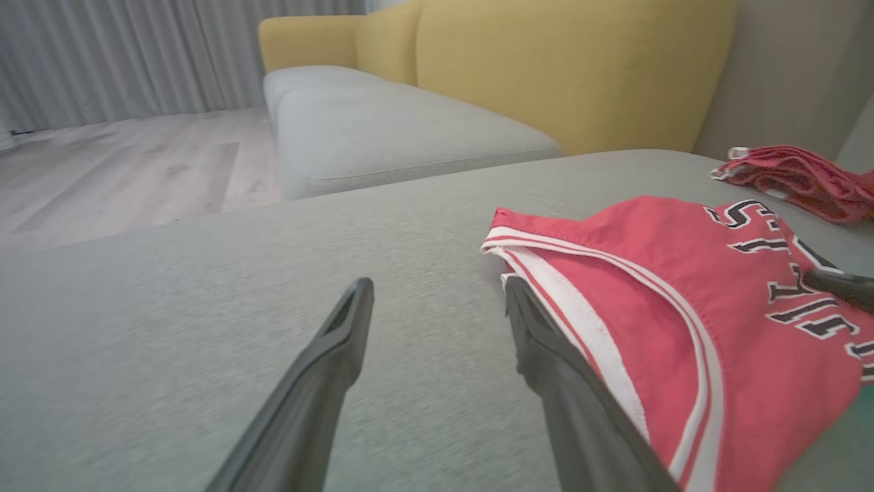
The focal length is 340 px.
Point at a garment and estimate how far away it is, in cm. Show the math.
Location: (790, 173)
Opposite edges: (790, 202), (807, 150)
Size in pixels = sqrt((807 - 790)^2 + (202 - 150)^2) = 55 px
True size: about 5.6 cm
Distance from the camera = focal length * true size / size in pixels = 340 * 5.6 / 55 = 34.6 cm
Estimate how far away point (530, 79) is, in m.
0.818
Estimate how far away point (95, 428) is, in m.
0.139
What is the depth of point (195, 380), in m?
0.160
